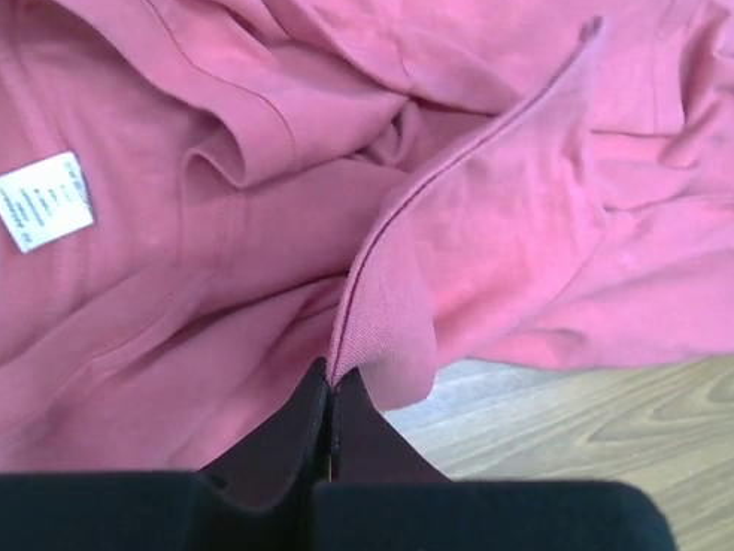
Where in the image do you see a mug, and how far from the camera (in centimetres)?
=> I don't see a mug.
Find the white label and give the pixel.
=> x=39, y=197
